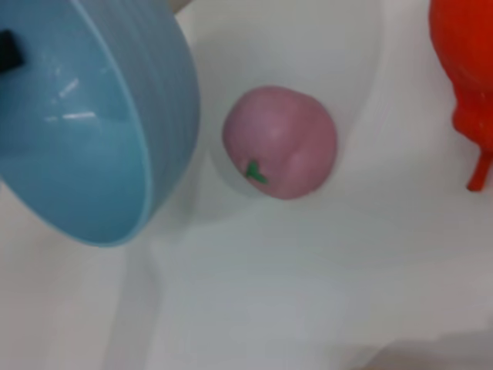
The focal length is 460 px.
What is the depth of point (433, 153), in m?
0.216
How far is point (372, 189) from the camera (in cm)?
23.6
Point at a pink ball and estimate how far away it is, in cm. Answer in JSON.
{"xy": [280, 142], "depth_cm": 23.6}
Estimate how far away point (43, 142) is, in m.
0.300
